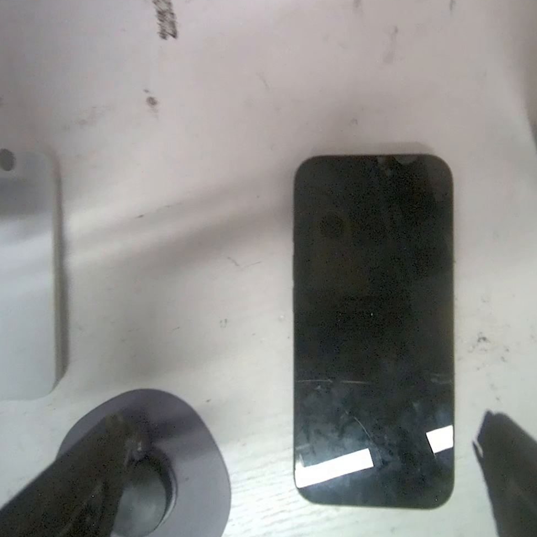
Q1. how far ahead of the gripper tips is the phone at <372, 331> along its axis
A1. roughly 6.7 cm

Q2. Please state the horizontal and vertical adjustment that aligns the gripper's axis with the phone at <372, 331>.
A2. 3.2 cm right, 3.0 cm down

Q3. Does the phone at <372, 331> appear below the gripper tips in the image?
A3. no

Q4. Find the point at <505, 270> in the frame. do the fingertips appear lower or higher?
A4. lower

